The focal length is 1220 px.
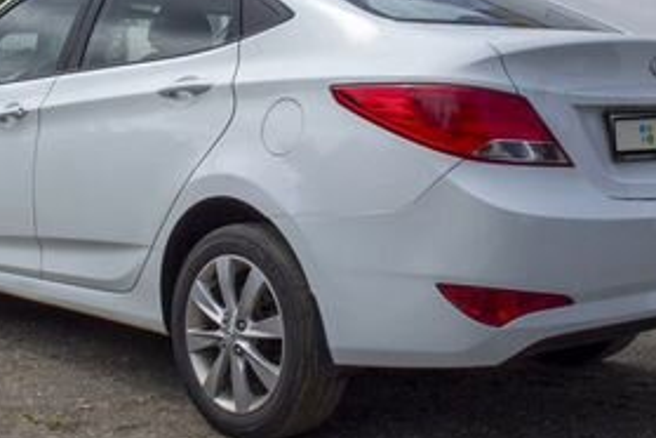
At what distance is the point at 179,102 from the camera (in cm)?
405

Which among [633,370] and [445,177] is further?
[633,370]

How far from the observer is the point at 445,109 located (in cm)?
334

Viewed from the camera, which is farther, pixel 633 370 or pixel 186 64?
pixel 633 370

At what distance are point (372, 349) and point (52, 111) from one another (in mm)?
1831

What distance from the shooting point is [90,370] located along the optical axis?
4.82m

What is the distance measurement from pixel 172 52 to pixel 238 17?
322 millimetres

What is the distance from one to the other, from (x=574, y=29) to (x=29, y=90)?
7.11ft

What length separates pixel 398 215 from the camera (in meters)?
3.36

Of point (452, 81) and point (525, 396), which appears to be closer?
point (452, 81)

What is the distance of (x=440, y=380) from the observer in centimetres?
464

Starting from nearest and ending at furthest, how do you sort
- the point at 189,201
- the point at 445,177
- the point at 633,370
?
the point at 445,177 < the point at 189,201 < the point at 633,370

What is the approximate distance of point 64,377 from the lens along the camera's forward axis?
4.71m

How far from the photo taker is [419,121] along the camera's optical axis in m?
3.36

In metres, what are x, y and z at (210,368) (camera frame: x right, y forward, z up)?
(-0.38, 3.95, -0.48)

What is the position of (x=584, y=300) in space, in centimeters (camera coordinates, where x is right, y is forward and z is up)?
(71, 340, -22)

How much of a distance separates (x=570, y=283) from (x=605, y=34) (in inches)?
35.6

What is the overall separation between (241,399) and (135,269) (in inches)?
26.7

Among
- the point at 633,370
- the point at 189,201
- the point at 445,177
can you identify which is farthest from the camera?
the point at 633,370

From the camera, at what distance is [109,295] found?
435 cm

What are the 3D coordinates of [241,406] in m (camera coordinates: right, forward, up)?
(-0.27, 3.81, -0.57)

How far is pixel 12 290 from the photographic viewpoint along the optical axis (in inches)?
192

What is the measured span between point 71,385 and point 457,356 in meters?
1.82
